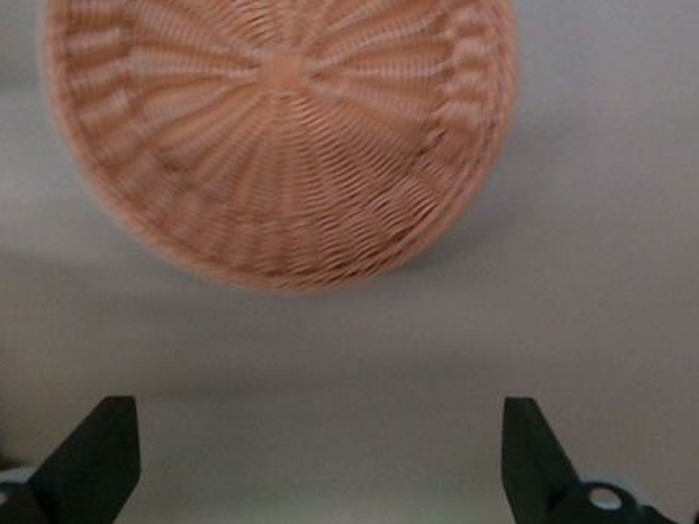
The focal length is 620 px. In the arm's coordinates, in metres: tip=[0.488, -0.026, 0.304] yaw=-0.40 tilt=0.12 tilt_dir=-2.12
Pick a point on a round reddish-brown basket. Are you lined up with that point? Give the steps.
Round reddish-brown basket: pixel (279, 44)
Where the gripper would land: (358, 167)
Gap right in the image ≈ -0.051 m
Gap up in the image ≈ 0.086 m
Image right, in the arm's axes = (cos(yaw), sin(yaw)) = (cos(-0.40), sin(-0.40)) = (0.921, -0.389)
Image up, in the arm's axes = (-sin(yaw), cos(yaw)) = (0.389, 0.921)
Move = gap right × image right + gap up × image up = -0.051 × (0.921, -0.389) + 0.086 × (0.389, 0.921) = (-0.014, 0.099) m
New position = tip + move = (0.488, -0.026) + (-0.014, 0.099) = (0.474, 0.073) m
Length of the move = √((-0.014)² + 0.099²) = 0.100 m
Lined up (within 0.02 m)? 0.100 ≥ 0.02, so no
